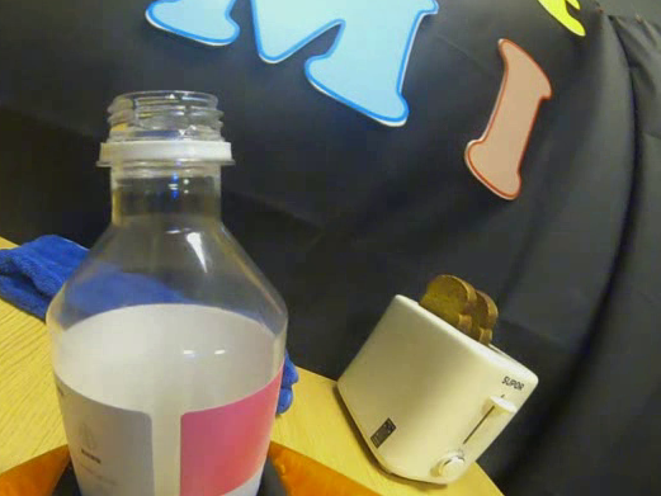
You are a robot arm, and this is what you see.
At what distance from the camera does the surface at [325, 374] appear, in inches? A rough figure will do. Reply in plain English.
The camera sees the surface at [325, 374] at a depth of 22 in.
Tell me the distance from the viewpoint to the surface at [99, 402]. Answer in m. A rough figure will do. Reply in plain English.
The surface at [99, 402] appears at a camera distance of 0.06 m.
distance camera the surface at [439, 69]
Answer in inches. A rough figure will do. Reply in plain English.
The camera is separated from the surface at [439, 69] by 22 in.
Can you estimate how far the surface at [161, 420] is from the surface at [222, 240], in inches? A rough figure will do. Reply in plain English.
From the surface at [222, 240] to the surface at [161, 420] it is 2 in.
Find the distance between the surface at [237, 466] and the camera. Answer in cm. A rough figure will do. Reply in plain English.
The estimated depth of the surface at [237, 466] from the camera is 8 cm.
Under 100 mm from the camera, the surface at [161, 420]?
yes
